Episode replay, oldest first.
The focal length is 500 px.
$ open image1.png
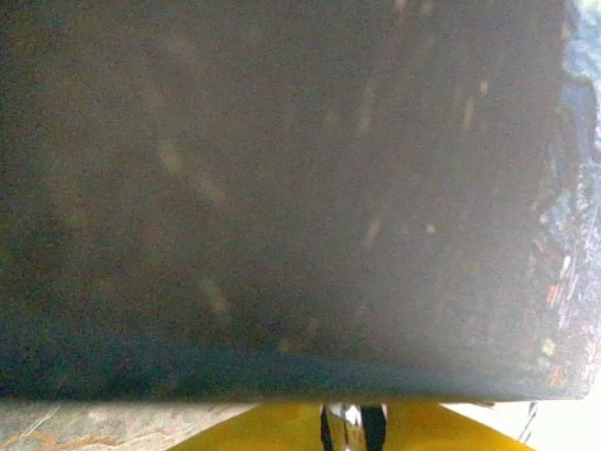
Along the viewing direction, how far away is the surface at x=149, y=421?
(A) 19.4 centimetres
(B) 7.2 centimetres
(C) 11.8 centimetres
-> (C)
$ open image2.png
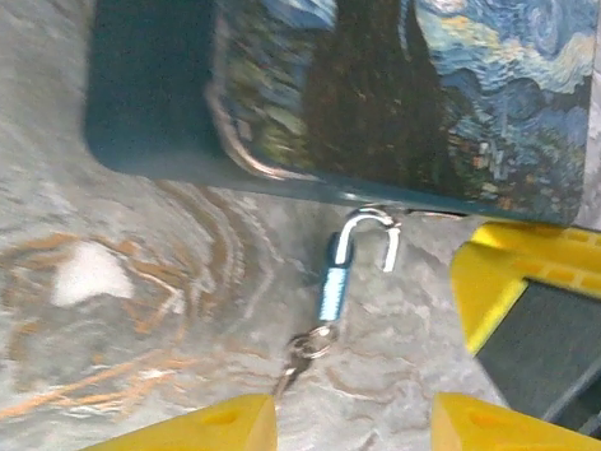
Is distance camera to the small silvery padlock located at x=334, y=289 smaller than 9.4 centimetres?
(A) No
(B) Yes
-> (A)
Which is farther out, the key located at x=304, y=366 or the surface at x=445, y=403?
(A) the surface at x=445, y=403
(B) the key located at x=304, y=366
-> (B)
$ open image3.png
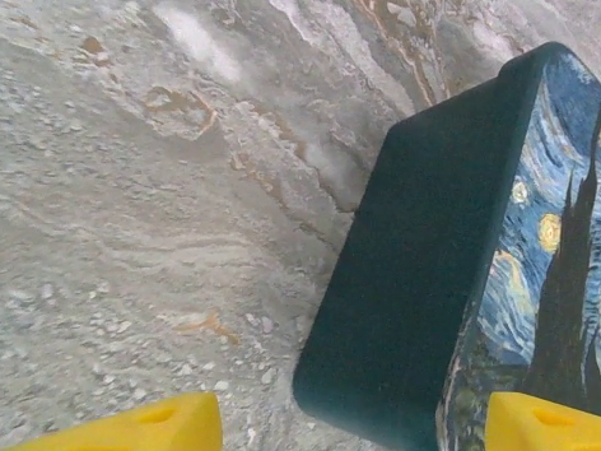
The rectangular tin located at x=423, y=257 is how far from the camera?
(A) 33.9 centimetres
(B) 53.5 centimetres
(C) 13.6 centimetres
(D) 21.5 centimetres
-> (C)
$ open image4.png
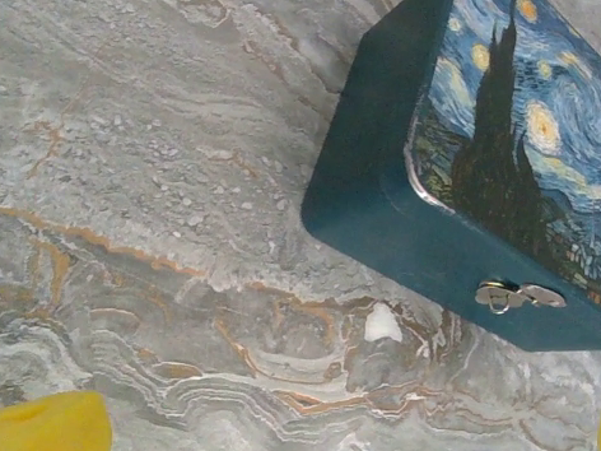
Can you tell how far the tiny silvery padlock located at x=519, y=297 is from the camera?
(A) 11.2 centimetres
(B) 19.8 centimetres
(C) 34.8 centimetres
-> (B)
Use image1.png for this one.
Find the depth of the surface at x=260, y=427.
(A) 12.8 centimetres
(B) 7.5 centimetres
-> (B)
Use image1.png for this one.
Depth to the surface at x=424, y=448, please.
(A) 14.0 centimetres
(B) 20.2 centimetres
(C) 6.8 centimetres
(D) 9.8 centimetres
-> (C)
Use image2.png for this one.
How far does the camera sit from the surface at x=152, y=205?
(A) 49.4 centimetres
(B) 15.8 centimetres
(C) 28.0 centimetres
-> (B)
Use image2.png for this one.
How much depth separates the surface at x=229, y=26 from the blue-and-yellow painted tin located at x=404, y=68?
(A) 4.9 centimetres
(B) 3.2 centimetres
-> (B)
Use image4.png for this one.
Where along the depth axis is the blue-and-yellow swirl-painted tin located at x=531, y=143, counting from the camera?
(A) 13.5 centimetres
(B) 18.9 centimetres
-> (B)
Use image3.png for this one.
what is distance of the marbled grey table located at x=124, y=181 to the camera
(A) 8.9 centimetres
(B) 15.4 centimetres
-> (B)
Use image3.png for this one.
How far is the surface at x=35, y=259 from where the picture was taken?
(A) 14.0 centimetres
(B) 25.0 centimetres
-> (A)
